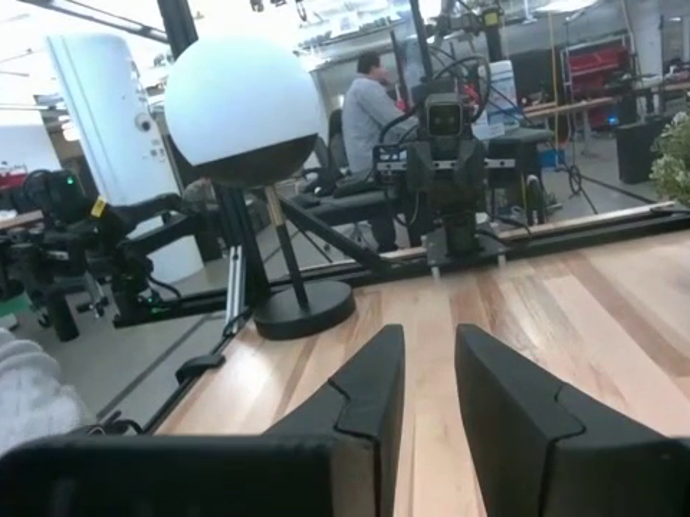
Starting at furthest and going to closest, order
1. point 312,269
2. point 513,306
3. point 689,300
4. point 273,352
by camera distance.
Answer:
point 312,269
point 273,352
point 513,306
point 689,300

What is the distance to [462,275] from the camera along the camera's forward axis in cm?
72.6

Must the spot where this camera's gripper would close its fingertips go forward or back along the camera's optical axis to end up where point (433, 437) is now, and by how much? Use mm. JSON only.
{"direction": "forward", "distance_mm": 274}

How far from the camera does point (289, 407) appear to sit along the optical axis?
482mm

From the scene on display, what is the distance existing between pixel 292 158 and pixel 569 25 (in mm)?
4605

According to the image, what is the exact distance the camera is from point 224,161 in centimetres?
58.4

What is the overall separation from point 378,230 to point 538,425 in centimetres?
127.7

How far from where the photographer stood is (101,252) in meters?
0.83

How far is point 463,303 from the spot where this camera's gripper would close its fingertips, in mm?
536

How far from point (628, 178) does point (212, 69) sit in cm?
468.4

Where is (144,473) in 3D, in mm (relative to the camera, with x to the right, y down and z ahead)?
(-15, 17, 37)

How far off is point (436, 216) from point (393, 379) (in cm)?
70.0

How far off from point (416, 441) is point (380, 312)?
29.3 centimetres

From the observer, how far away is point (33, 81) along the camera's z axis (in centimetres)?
461.9

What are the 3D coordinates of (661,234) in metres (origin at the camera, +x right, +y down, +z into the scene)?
(0.492, -0.037, 0.680)

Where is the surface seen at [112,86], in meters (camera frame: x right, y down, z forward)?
(-1.678, -1.249, 3.545)

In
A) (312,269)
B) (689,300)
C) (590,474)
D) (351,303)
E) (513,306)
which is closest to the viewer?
(590,474)

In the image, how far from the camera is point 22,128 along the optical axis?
15.184 feet

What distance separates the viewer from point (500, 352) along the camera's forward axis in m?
0.09

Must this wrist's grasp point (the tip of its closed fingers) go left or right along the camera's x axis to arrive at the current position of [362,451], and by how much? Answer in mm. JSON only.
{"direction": "left", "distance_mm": 18}

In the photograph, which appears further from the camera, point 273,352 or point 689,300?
point 273,352

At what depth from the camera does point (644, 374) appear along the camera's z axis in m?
0.39

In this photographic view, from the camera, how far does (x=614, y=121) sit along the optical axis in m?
4.24

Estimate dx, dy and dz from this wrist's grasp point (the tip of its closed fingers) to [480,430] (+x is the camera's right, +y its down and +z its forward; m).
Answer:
(0.005, 0.012, -0.023)

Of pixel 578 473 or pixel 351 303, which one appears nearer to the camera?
pixel 578 473

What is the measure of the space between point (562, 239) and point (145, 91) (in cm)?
374.3
